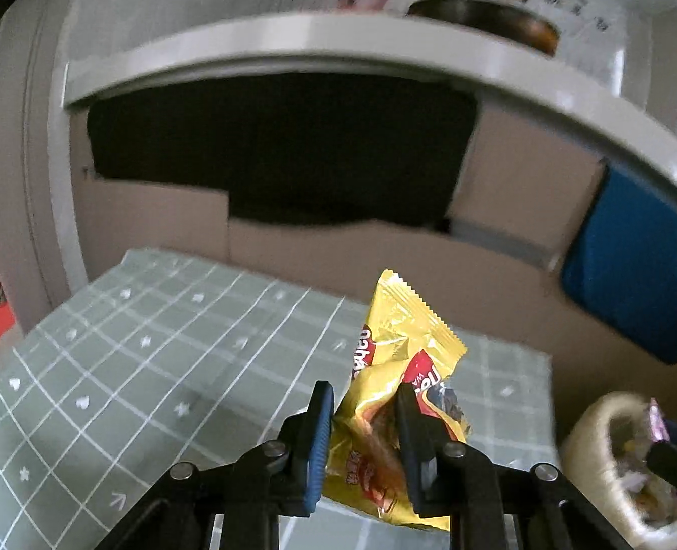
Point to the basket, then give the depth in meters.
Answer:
(592, 420), 0.219 meters

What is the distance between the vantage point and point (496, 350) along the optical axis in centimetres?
34.5

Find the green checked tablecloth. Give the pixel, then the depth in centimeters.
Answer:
(160,371), 24.5 centimeters

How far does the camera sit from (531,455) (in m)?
0.209

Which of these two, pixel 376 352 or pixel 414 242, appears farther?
pixel 414 242

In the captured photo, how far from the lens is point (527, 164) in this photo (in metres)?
0.277

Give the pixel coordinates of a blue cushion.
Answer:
(649, 279)

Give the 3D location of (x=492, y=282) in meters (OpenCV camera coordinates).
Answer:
(0.188, 0.006, 0.346)

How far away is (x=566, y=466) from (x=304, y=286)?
0.396 meters

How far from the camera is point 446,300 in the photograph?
373mm

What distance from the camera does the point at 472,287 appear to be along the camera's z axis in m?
0.356

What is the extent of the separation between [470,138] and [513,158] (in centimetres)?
5.4

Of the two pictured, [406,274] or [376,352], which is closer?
[376,352]

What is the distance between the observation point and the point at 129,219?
1.570ft

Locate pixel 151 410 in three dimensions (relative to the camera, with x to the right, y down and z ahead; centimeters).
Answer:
(-15.9, 10.7, 20.6)

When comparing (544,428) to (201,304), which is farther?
(201,304)

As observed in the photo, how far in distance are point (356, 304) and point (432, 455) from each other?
0.324 m

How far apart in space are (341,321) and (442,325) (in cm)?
21.7

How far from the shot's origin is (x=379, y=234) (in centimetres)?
36.5

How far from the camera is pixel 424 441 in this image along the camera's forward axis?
0.075 meters

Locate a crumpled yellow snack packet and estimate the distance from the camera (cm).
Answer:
(402, 340), 13.0 cm
